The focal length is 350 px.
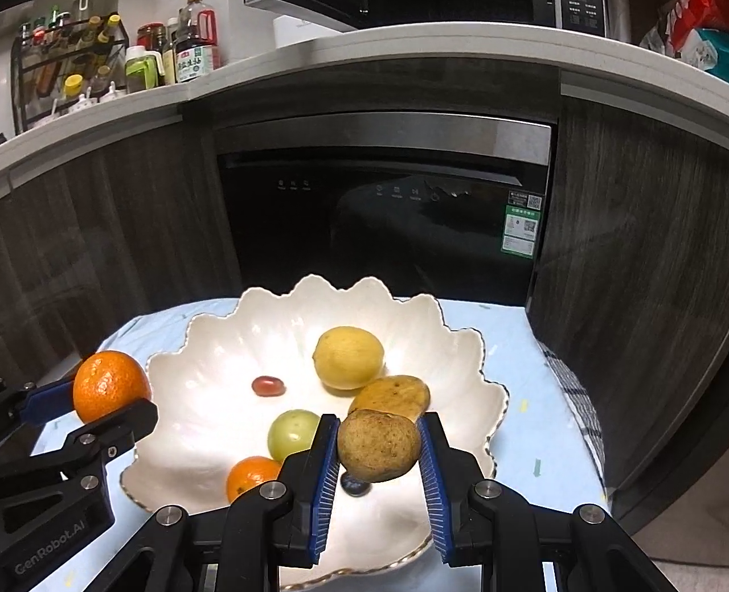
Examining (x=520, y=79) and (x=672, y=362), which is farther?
(x=672, y=362)

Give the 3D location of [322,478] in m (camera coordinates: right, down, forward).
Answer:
(-0.011, 0.047, 0.083)

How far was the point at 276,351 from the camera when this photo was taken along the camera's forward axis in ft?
1.090

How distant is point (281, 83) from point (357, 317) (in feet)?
1.294

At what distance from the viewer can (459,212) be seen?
0.441m

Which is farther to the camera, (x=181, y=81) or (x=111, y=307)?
(x=181, y=81)

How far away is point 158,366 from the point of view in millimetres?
262

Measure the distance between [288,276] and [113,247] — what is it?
350mm

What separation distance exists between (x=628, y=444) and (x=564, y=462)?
1.353ft

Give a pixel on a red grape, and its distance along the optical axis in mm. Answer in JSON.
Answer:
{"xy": [266, 386], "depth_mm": 297}

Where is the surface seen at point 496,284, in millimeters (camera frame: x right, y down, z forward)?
(182, -19, 464)

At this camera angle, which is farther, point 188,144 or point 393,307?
point 188,144

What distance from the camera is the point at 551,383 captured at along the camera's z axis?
0.930 feet

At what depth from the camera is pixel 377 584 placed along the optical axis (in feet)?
0.538

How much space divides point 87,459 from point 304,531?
0.090 metres

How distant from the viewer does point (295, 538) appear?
63 mm

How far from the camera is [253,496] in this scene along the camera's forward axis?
0.236 feet

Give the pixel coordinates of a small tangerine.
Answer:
[249,477]

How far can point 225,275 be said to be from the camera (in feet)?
2.520
